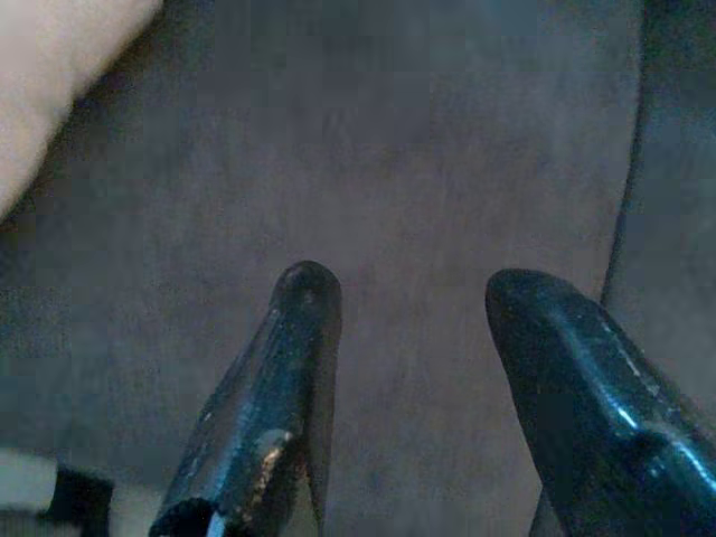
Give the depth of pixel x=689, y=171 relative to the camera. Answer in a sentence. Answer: In this image, the depth of pixel x=689, y=171 is roughly 29.9 centimetres.
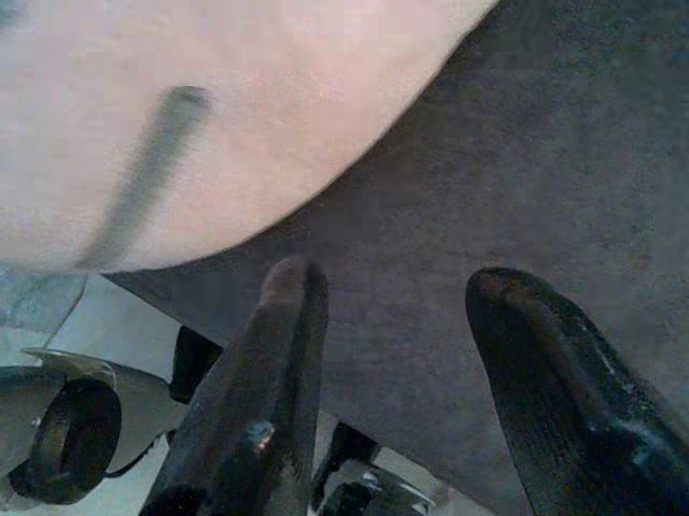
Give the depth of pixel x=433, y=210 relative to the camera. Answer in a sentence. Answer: In this image, the depth of pixel x=433, y=210 is roughly 22.3 centimetres.
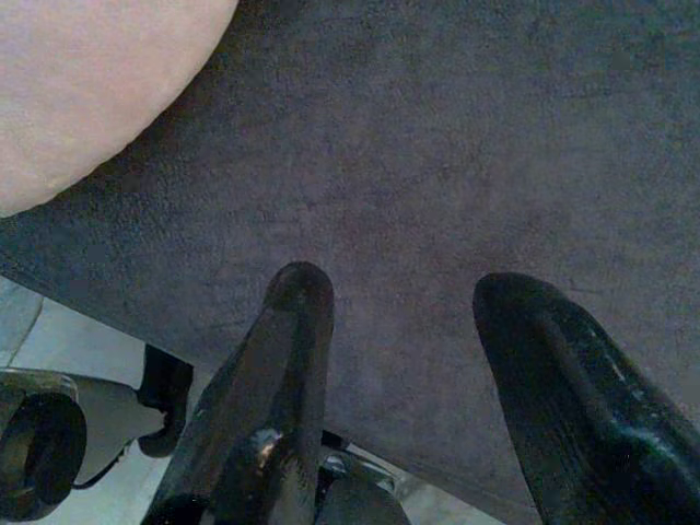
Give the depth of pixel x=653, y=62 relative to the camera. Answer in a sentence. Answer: In this image, the depth of pixel x=653, y=62 is roughly 21.4 centimetres.
